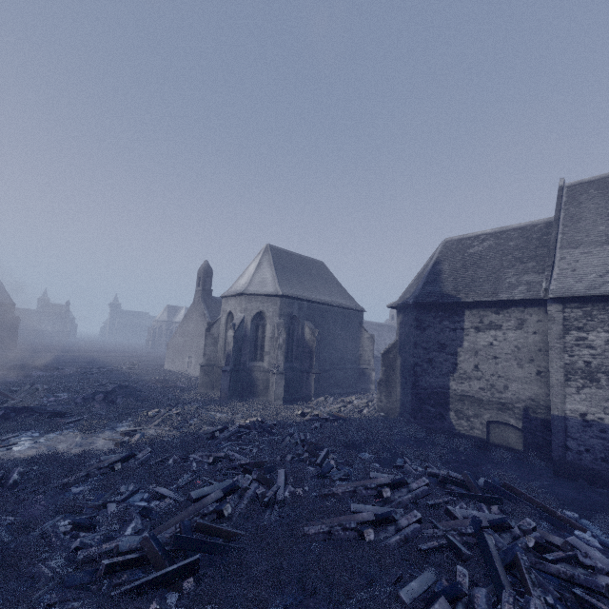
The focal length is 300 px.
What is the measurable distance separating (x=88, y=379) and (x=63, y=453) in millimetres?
17055

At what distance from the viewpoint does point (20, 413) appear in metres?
13.7

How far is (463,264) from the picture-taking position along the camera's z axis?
678 inches

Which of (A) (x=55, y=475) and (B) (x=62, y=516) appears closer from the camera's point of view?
(B) (x=62, y=516)

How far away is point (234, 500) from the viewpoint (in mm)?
7762

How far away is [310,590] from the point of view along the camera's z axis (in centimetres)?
541

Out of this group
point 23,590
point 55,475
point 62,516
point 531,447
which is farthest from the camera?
point 531,447

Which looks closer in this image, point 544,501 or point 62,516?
point 62,516

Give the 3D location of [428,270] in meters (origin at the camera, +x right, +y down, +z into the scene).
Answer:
(7.54, -2.05, 18.48)

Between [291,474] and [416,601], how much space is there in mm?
4884

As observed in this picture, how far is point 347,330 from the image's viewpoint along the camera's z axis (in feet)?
88.0

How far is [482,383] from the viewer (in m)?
14.5

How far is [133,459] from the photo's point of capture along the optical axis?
9875 millimetres

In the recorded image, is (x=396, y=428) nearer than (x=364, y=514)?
No

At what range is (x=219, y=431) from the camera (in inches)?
526

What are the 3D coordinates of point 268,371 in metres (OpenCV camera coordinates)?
(-2.47, 4.64, 21.06)

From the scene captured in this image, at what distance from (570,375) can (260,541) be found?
12680 millimetres

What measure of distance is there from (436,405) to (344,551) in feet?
37.5

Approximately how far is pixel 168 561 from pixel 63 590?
1.58 meters

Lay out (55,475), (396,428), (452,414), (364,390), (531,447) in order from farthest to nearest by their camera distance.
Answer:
(364,390)
(396,428)
(452,414)
(531,447)
(55,475)

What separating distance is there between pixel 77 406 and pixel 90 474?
31.1ft

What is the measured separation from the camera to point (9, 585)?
16.3 feet

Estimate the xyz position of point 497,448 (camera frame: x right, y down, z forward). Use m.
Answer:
(8.95, 6.70, 14.15)
